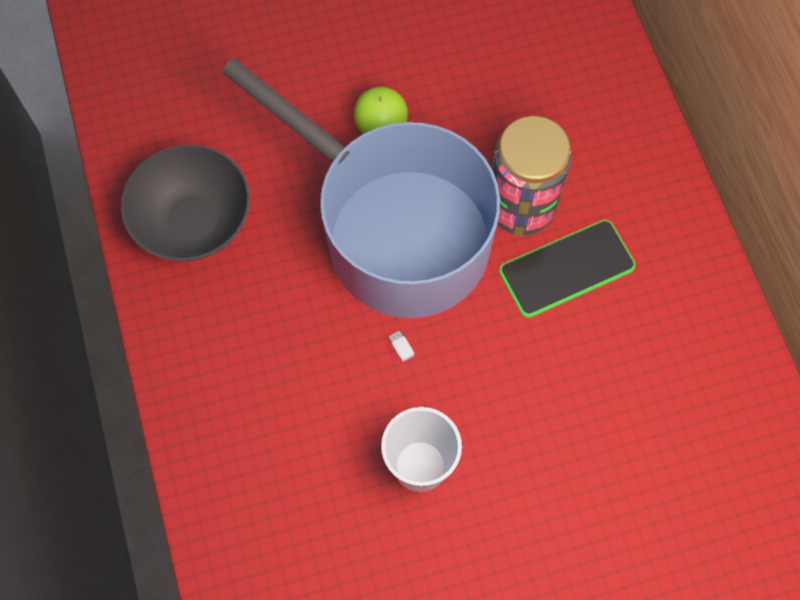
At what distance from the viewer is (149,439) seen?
1.271 meters

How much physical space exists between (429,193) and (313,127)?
0.593 feet

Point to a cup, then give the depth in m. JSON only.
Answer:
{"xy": [421, 448], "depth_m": 1.262}

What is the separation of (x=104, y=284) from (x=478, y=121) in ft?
3.727

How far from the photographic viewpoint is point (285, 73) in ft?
4.737

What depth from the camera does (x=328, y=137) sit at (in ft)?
4.188

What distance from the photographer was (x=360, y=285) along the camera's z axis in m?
1.270

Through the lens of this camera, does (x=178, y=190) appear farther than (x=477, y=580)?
Yes

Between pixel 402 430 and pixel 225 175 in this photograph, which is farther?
pixel 225 175

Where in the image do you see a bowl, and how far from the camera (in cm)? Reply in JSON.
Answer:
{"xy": [185, 202], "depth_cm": 137.3}

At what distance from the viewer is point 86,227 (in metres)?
2.335

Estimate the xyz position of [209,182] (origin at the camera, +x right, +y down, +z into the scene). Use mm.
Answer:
(-234, -144, 1374)

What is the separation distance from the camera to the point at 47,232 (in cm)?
218.0

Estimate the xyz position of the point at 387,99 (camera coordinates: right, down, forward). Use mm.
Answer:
(-15, -243, 1360)

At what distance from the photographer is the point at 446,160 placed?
133.9 centimetres

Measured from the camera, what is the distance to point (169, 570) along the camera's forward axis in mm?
2082

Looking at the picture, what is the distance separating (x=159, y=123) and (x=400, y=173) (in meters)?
0.314

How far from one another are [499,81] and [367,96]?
186mm

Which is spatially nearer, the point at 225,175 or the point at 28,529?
the point at 225,175
